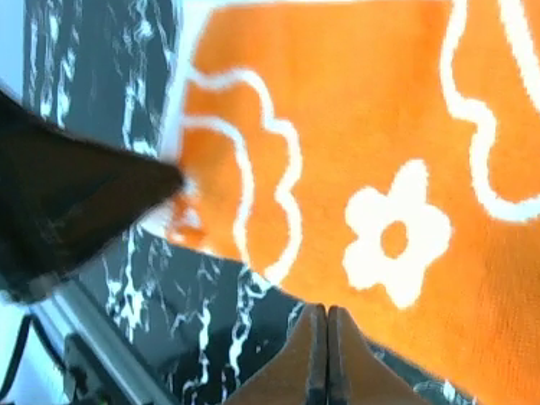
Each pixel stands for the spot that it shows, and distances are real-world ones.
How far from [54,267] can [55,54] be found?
1.077 feet

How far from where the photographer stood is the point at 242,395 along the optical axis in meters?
0.09

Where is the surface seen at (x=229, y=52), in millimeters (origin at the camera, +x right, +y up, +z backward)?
(-19, 71, -280)

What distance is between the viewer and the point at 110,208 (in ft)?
0.83

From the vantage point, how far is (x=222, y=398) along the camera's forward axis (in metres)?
0.35

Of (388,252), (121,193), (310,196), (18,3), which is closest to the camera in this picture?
(388,252)

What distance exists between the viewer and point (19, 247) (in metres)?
0.22

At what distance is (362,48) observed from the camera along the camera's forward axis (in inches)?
8.21

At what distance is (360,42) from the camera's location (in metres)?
0.21

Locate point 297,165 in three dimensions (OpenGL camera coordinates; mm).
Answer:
(12, 16, -242)

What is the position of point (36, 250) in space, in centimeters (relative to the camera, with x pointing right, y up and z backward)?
(-8.7, -1.8, -22.1)

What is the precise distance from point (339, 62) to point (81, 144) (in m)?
0.11

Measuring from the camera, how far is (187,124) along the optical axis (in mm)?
299

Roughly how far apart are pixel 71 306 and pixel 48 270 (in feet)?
1.11

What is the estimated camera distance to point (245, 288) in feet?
1.04

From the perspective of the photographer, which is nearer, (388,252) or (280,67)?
(388,252)

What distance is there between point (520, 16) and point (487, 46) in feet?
0.04

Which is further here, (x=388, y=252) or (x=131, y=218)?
(x=131, y=218)

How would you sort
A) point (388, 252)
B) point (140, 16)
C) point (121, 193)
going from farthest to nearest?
point (140, 16) > point (121, 193) > point (388, 252)

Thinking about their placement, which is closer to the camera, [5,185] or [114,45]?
[5,185]

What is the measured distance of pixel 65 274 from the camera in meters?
0.23

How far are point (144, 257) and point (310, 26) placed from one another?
236 millimetres

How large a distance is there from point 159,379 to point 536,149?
336 millimetres
